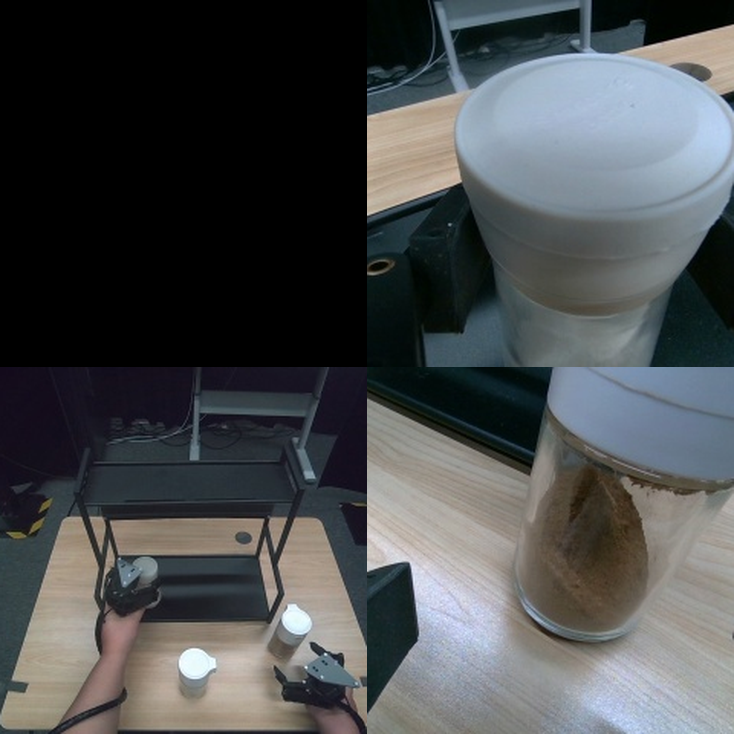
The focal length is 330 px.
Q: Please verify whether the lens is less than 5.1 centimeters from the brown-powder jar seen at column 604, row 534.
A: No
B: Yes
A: A
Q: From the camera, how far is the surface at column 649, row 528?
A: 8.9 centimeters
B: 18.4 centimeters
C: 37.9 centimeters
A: A
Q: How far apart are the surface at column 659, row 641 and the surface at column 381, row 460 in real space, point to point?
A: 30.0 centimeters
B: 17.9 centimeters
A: B
